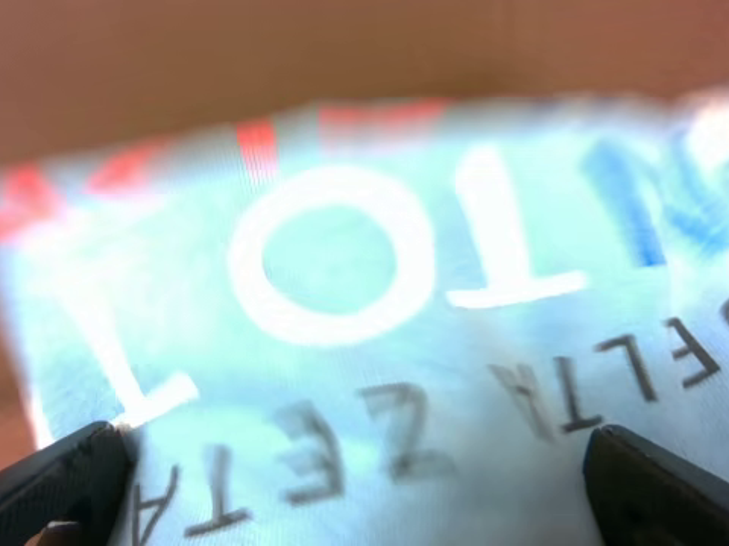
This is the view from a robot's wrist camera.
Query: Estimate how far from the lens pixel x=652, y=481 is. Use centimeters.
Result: 7.6 cm
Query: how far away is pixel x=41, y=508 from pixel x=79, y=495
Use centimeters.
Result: 1.0 cm
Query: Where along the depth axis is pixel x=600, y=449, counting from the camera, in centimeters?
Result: 9.2 cm
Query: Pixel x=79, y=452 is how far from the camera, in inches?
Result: 3.1 in
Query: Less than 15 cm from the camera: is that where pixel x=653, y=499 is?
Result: yes
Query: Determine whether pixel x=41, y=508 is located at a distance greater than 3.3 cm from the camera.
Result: yes
